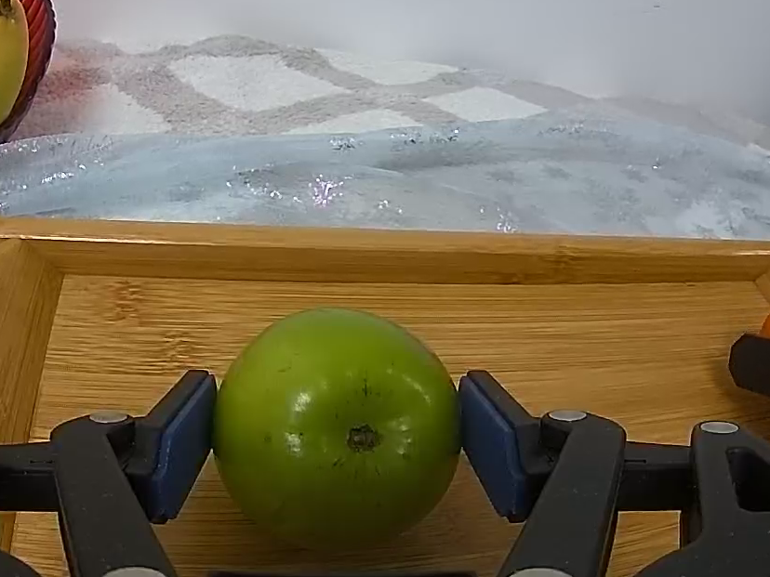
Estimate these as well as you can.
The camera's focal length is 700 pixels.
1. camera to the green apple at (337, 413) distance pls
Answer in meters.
~0.125 meters
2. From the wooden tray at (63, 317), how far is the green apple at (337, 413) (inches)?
~5.0 inches
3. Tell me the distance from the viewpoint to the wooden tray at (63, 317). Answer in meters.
~0.214 meters
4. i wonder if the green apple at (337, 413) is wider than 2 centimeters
yes
